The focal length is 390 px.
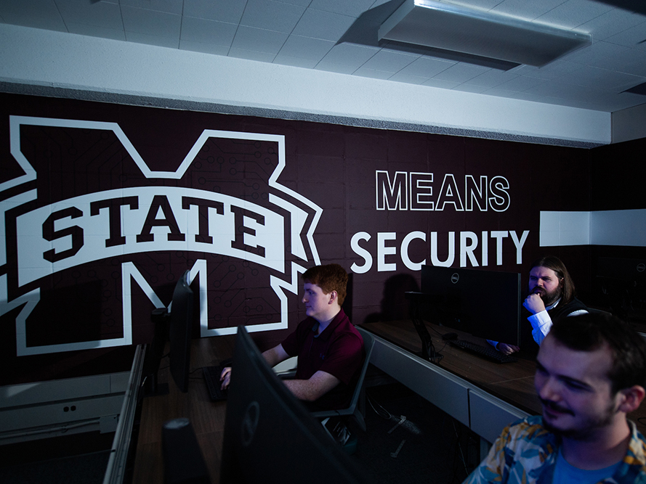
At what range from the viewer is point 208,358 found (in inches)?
93.8

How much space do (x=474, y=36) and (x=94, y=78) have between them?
8.07ft

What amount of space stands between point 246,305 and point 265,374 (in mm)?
2614

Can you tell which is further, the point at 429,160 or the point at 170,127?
the point at 429,160

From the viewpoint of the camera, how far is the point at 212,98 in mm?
2847

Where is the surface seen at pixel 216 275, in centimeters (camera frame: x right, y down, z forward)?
(-83, 26, 307)

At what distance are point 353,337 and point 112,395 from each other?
6.61 ft

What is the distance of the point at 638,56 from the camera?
2.91 m

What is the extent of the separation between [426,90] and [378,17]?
1309mm

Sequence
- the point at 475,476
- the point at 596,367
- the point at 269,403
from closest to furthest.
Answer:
the point at 269,403
the point at 596,367
the point at 475,476

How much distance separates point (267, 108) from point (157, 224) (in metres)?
1.21

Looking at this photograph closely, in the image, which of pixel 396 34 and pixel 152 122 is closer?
pixel 396 34

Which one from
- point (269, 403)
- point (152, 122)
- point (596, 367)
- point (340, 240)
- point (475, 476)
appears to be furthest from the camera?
point (340, 240)

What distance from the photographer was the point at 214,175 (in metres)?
3.04

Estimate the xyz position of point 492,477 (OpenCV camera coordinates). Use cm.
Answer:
(46, 64, 106)

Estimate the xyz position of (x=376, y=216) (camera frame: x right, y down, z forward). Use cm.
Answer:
(49, -23, 357)

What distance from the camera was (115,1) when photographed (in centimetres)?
216

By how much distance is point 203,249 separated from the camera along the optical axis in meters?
3.02

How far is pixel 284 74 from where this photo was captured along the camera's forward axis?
305cm

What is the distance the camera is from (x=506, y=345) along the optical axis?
2.46 metres

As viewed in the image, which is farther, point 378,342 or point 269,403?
point 378,342

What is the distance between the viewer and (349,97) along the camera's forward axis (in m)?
3.26

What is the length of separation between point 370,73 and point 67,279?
2759mm
